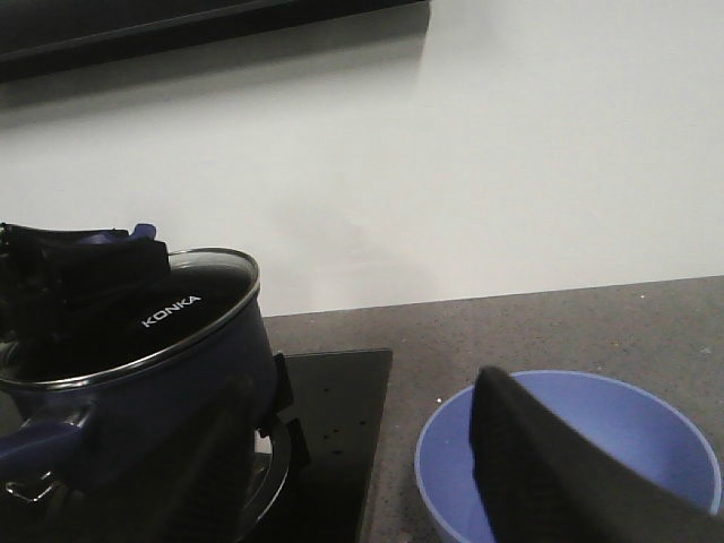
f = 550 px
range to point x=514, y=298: 23.5 inches
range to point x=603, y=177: 21.2 inches
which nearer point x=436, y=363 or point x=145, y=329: point x=145, y=329
